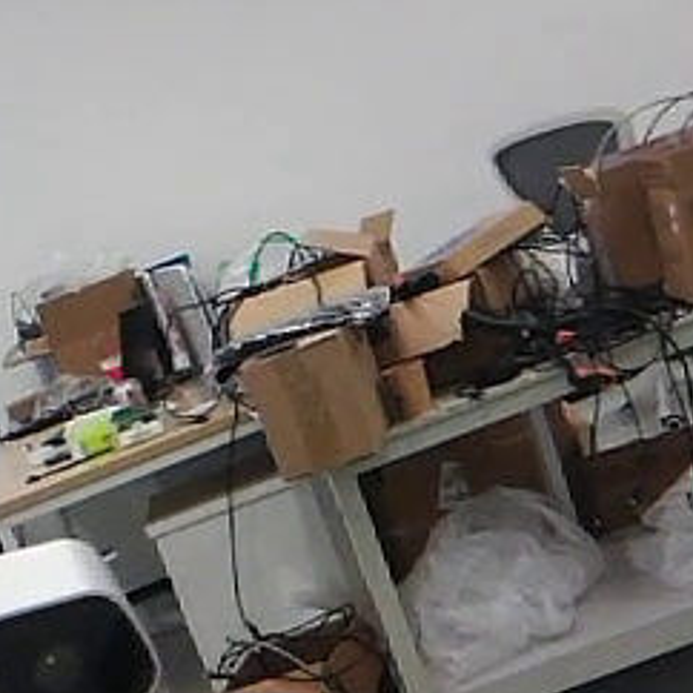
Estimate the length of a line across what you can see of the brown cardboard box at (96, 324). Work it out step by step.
Physical size ≈ 17.8 cm
Endpoints: (84, 288), (108, 356)
Apparent size = √((108 − 84)² + (356 − 288)²) = 72 px
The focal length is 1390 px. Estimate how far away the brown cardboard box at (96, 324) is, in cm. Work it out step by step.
Depth = focal length × physical size ÷ apparent size = 1390 × 17.8 ÷ 72 = 343.6 cm
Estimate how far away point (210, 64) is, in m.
3.550
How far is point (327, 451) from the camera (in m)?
2.172
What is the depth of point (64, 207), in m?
3.589
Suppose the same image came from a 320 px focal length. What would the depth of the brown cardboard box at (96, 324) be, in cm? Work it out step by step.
Depth = focal length × physical size ÷ apparent size = 320 × 17.8 ÷ 72 = 79.1 cm
